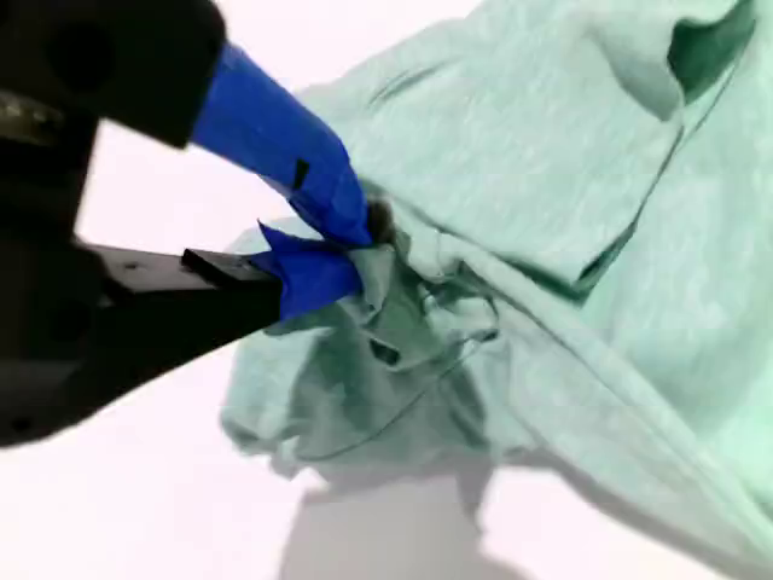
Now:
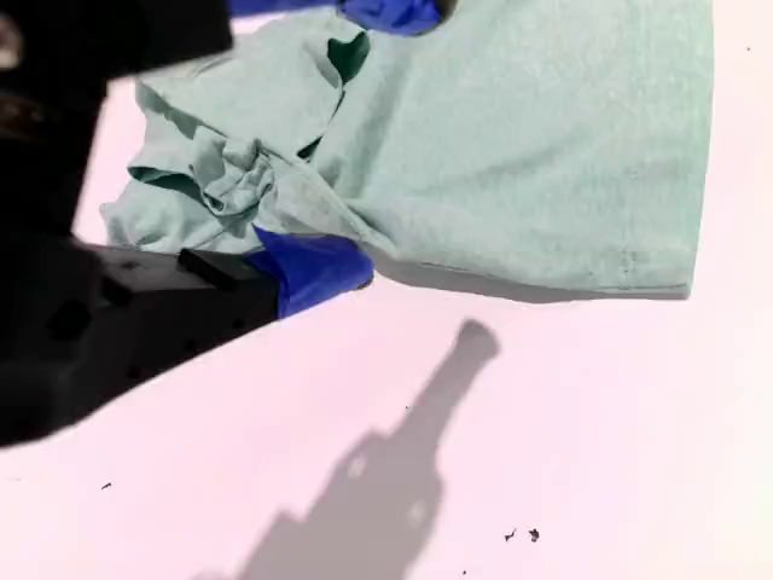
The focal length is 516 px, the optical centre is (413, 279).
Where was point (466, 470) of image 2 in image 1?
out of view
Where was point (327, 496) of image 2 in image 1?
out of view
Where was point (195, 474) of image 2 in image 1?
out of view
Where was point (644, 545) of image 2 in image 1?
out of view
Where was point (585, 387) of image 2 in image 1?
out of view
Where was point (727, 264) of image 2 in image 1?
out of view
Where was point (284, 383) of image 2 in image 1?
out of view
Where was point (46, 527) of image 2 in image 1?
out of view
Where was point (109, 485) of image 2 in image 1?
out of view
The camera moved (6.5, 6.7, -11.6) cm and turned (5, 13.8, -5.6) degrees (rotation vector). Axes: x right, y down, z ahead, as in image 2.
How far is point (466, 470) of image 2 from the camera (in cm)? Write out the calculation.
Same point in image 1: out of view, so can't triangulate
Depth by eye ≈ 15.3 cm
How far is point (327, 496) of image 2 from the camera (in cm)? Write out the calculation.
Same point in image 1: out of view, so can't triangulate
Depth by eye ≈ 16.7 cm
